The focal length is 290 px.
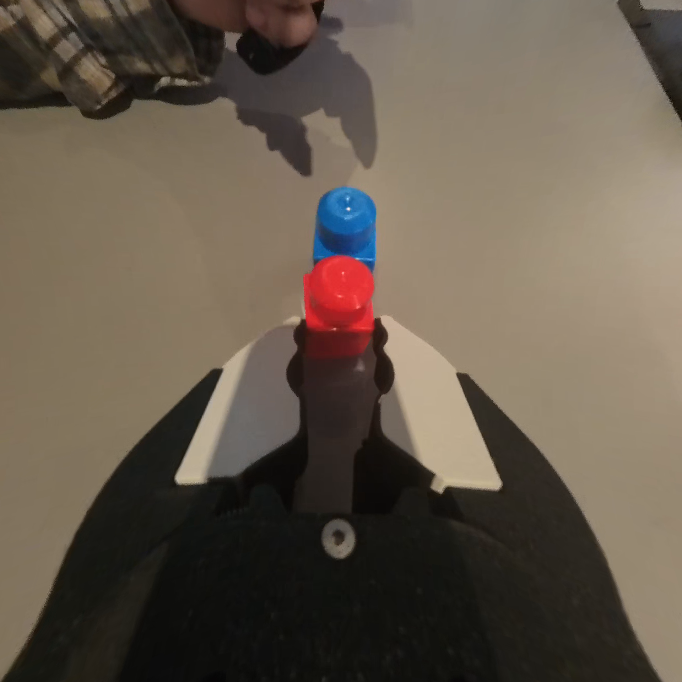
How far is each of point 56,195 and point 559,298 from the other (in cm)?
33.9

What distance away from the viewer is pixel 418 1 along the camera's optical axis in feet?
0.934

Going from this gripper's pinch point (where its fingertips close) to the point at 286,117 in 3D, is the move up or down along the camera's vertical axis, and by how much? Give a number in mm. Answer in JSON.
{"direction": "up", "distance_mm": 167}

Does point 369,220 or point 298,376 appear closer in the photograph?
point 298,376

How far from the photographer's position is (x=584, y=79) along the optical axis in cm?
25.3

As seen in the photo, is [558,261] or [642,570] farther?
[558,261]

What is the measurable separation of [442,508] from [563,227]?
8.73 inches

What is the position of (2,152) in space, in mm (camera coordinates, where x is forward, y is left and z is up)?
(205, 242, 135)

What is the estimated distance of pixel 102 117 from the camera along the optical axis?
0.219 m

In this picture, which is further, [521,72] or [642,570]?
[521,72]

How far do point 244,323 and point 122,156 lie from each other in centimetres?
16.4

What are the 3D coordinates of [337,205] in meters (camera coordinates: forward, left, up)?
(0.127, 0.001, 0.060)

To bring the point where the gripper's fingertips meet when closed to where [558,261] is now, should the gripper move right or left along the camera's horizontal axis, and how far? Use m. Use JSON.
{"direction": "right", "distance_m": 0.144}

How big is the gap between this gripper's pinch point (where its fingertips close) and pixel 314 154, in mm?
149

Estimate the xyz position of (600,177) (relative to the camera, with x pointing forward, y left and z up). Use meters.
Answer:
(0.215, -0.195, 0.123)

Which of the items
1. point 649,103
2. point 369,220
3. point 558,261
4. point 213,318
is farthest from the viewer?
point 649,103

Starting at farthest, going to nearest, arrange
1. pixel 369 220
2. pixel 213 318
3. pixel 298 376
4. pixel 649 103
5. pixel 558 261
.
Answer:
1. pixel 649 103
2. pixel 558 261
3. pixel 213 318
4. pixel 369 220
5. pixel 298 376

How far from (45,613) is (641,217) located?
33.1 centimetres

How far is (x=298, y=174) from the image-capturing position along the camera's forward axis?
20.7 centimetres

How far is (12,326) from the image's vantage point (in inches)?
6.40

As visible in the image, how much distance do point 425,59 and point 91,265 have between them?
12.49 inches

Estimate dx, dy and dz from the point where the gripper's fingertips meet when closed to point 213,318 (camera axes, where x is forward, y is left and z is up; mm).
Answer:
(25, 75, 4)

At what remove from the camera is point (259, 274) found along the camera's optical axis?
17.9 cm

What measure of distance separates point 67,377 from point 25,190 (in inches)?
5.70

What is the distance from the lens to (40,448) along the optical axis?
0.468 ft

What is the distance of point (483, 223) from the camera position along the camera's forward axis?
19.8 cm

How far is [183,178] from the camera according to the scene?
0.664 feet
